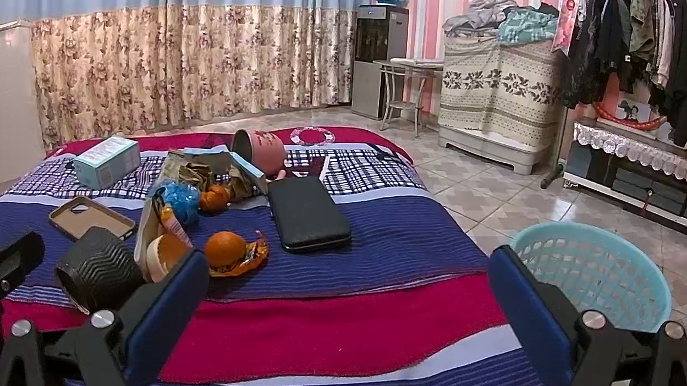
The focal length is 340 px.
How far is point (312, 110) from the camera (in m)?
3.118
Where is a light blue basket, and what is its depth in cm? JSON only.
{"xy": [588, 276], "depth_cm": 40.5}
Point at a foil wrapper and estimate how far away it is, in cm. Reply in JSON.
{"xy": [252, 259], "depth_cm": 32.9}
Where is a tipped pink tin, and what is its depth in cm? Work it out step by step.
Position in the image: (260, 150)
Edge pixels: (237, 130), (285, 167)
Apparent size = √((285 − 237)² + (167 − 130)²) = 61 px
Actual size ≈ 9.5 cm
Distance = focal length × actual size / apparent size = 340 × 9.5 / 61 = 53.0 cm
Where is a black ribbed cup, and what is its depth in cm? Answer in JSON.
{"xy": [98, 269], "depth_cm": 22.9}
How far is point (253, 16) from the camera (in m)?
2.556
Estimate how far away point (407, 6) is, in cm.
289.9
